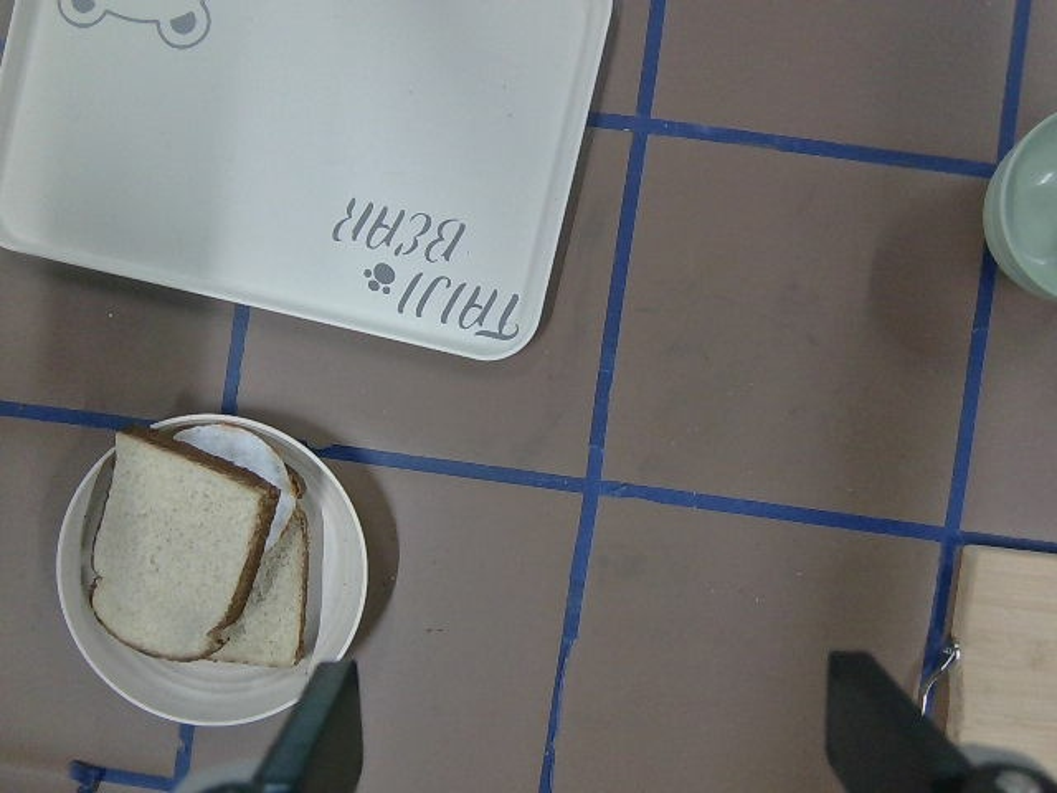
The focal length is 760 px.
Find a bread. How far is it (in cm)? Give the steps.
Location: (177, 549)
Endpoints: (99, 526), (254, 574)
Apparent size = sqrt((254 - 99)**2 + (574 - 526)**2) = 162 px
Physical size ~ 10.6 cm
Depth = focal length * physical size / apparent size = 760 * 10.6 / 162 = 49.7 cm
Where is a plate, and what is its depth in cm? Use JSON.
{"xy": [200, 693], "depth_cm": 50.5}
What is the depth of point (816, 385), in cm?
50.2
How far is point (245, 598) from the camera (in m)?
0.48
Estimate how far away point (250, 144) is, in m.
0.50
